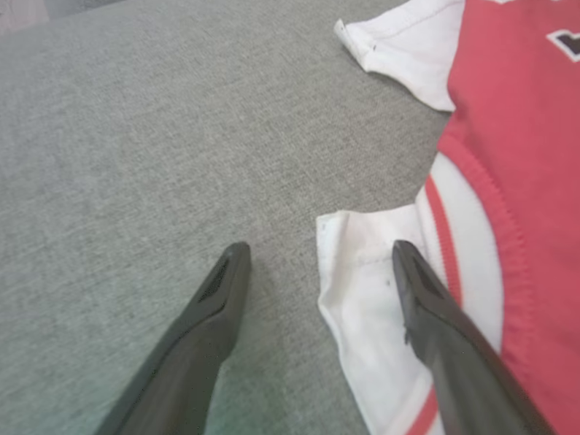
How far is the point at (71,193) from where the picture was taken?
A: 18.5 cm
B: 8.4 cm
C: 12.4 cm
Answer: C
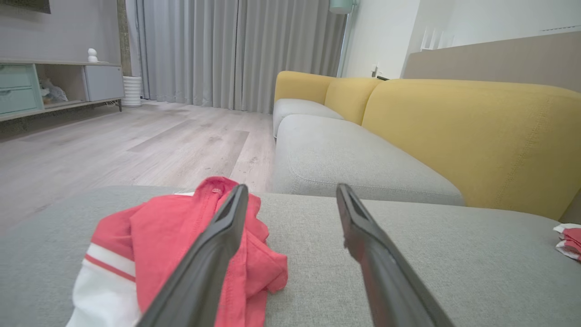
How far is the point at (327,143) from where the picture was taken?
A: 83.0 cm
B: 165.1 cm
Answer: A
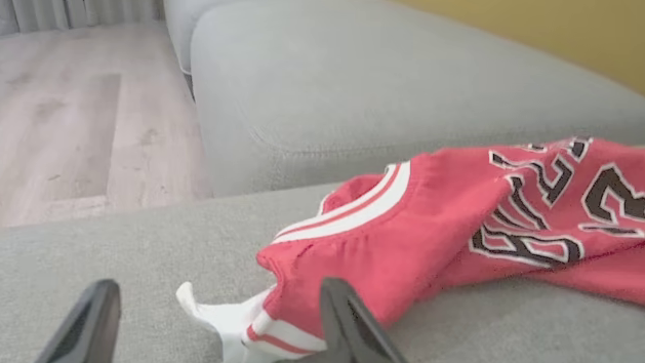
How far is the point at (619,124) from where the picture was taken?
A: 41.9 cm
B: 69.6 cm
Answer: B
